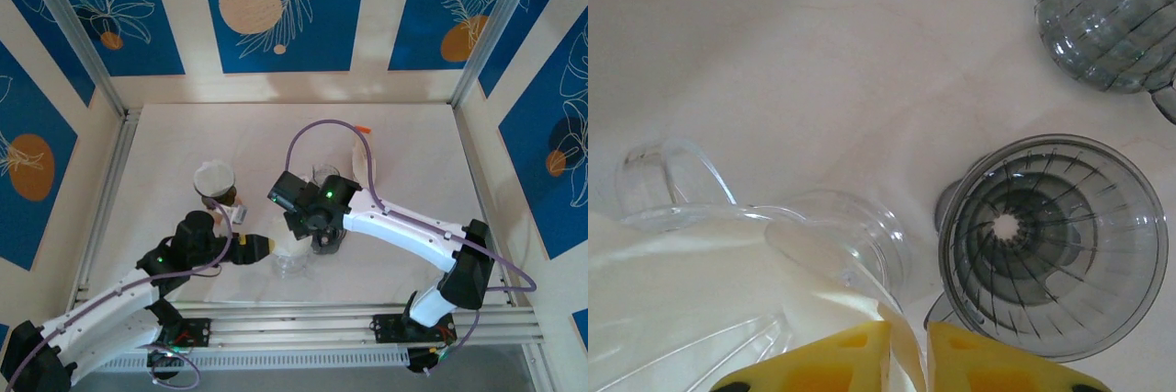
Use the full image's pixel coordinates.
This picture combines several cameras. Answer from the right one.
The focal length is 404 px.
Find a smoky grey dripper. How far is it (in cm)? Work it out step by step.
Position in the image: (1055, 244)
Endpoints: (937, 207), (1163, 278)
Size in pixels = √((1163 - 937)² + (278 - 207)²) = 237 px
True size ≈ 13.0 cm
Distance = focal length × true size / size in pixels = 404 × 13.0 / 237 = 22.2 cm
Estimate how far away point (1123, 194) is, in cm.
19.1
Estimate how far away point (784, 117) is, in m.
0.258
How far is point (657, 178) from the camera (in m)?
0.257
